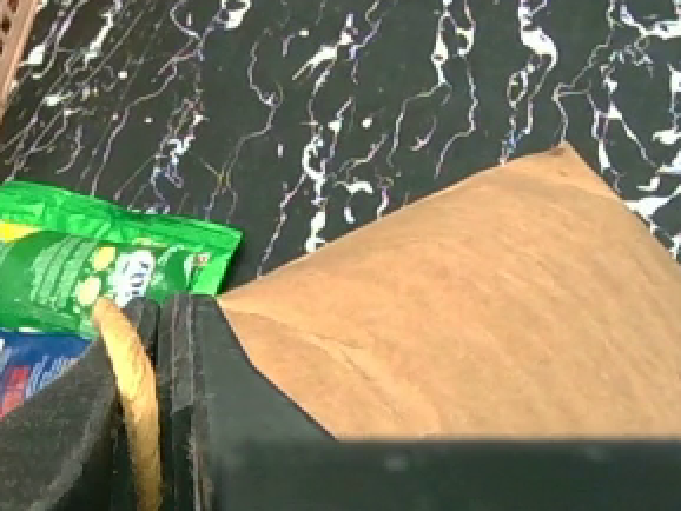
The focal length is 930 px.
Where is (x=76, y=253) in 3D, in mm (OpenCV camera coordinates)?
(-165, -1, 565)

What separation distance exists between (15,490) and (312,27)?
60.1cm

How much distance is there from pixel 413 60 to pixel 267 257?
6.56 inches

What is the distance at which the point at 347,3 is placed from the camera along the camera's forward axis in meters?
0.651

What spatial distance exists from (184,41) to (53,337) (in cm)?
25.5

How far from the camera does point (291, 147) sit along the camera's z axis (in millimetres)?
609

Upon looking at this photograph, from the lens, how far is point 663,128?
57.3cm

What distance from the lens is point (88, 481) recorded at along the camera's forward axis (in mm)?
81

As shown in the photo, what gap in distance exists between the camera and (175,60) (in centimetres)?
65.6

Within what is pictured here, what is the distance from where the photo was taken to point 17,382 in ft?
1.635

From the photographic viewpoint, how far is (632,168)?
1.856 feet

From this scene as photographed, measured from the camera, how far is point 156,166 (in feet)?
2.039

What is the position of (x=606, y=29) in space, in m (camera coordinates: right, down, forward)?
(0.167, -0.144, 0.607)

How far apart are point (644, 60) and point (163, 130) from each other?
1.026 ft

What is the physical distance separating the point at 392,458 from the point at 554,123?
22.49 inches

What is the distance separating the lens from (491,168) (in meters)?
0.581

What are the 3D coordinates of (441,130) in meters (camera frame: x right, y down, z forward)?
(0.062, -0.079, 0.597)
